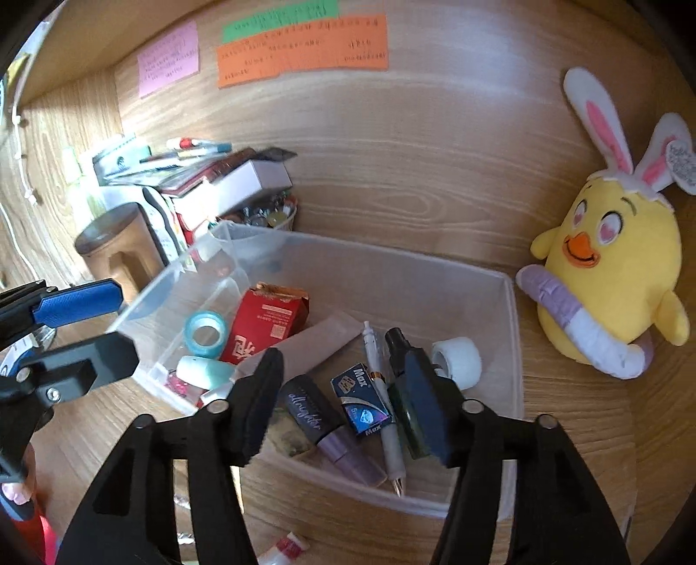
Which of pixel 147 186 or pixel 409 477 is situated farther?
pixel 147 186

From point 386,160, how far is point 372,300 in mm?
153

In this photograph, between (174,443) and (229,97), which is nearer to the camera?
(174,443)

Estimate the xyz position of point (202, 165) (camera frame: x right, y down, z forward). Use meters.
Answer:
(-0.156, -0.137, 0.247)

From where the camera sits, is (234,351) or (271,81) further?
(271,81)

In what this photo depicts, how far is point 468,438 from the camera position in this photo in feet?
0.207

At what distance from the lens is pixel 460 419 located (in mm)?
70

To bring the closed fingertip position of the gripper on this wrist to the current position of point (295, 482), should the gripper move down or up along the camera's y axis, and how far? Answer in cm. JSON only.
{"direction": "down", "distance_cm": 9.0}

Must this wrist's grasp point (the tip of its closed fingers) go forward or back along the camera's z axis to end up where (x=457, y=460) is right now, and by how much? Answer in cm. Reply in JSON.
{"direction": "back", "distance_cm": 6.8}

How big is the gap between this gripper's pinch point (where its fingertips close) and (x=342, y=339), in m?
0.091

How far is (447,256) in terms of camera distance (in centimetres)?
31.4

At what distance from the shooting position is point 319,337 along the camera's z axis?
21.1 centimetres

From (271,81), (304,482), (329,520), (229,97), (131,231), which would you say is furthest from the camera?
(229,97)

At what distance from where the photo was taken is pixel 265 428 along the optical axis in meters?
0.081

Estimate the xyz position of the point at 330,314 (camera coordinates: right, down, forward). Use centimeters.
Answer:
(-1.1, 2.3, 24.2)

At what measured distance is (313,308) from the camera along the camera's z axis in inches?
9.80

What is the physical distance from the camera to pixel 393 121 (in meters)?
0.233

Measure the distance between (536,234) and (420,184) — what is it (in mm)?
153

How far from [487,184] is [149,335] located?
1.148 feet

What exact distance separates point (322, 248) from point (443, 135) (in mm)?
170

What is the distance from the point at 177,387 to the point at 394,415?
170mm

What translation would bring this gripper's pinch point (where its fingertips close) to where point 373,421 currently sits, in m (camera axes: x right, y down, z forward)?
(0.019, 0.048, 0.027)

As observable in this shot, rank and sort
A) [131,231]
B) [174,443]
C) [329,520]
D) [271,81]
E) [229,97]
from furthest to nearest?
[229,97] → [271,81] → [131,231] → [329,520] → [174,443]

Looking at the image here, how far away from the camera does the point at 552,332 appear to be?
0.181 metres

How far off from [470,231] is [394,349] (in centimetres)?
18.5

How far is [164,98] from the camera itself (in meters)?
0.256

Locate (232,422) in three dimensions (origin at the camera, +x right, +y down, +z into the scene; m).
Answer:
(-0.033, 0.040, 0.069)
